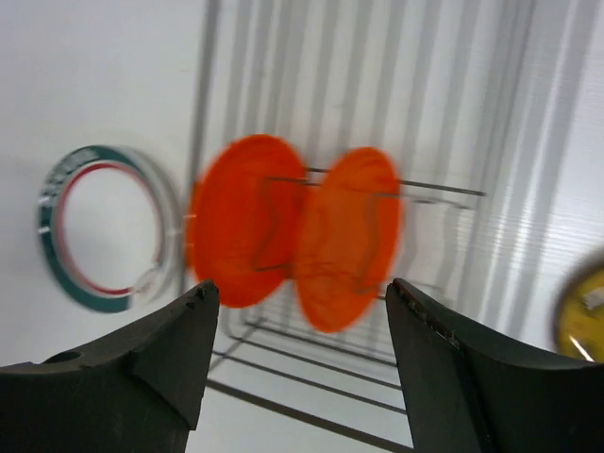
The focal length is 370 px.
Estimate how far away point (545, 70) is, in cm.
31.0
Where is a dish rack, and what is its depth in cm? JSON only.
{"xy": [309, 73], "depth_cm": 37.0}
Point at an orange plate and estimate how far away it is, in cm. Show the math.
Location: (351, 226)
Edge pixels: (325, 331), (371, 148)
Apparent size = sqrt((371 - 325)**2 + (331 - 148)**2) = 189 px
Real size ~ 14.3 cm
Depth = focal length * real size / apparent size = 370 * 14.3 / 189 = 28.0 cm
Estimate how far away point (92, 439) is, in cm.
6.2
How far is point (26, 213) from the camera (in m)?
0.500
